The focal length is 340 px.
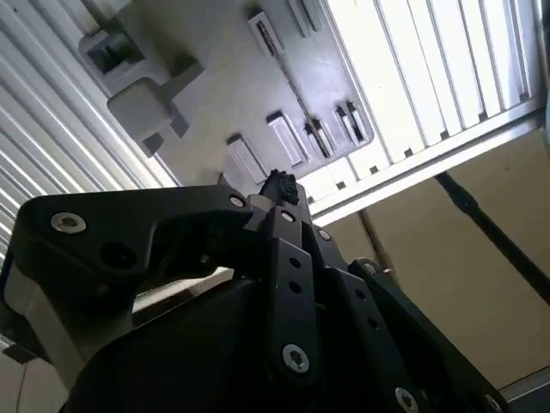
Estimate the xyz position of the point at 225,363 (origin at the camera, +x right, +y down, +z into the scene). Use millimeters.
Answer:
(-9, 29, 63)

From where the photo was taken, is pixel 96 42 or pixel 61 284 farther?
pixel 96 42

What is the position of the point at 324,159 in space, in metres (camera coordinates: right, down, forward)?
(0.053, -0.048, 0.356)

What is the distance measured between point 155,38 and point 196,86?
52mm

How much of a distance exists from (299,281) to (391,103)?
303 mm

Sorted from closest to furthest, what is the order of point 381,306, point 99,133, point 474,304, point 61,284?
point 61,284 < point 381,306 < point 99,133 < point 474,304

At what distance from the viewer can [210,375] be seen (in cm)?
6.0

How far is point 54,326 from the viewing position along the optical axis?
0.207 feet

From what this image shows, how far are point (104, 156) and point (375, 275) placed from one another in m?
0.341

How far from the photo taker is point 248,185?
0.374 meters

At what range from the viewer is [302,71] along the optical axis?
31.5 cm

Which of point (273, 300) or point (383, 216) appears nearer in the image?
point (273, 300)

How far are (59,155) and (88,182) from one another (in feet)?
0.132

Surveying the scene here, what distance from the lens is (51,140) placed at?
0.353m

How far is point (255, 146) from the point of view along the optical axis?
351mm

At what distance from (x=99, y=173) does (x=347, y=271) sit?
1.137 feet

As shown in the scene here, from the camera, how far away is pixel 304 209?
0.458 feet

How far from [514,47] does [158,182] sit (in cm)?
37.9

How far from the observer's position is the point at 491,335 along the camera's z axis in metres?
1.512

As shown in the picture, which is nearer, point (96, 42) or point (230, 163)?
point (96, 42)

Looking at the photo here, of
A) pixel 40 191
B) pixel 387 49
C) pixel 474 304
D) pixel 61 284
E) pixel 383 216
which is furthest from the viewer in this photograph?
pixel 474 304

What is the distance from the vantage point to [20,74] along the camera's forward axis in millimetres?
319

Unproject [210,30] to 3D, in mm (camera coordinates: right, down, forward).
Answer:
(-56, -154, 297)
